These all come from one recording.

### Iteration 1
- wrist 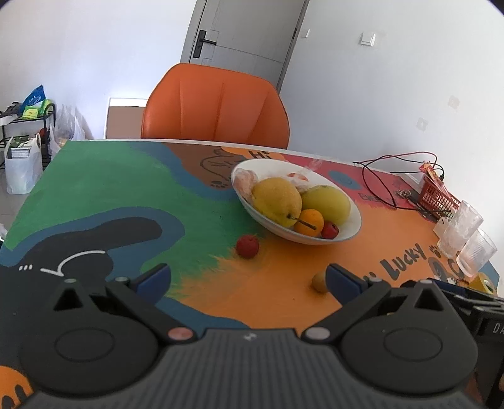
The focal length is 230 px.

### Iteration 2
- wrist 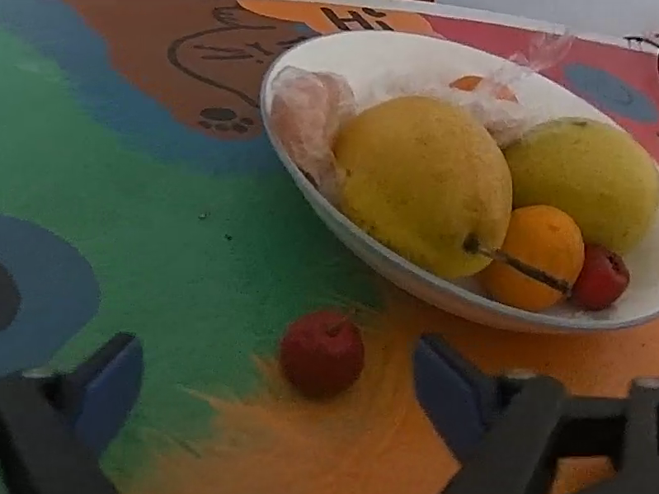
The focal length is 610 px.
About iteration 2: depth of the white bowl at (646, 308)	19 cm
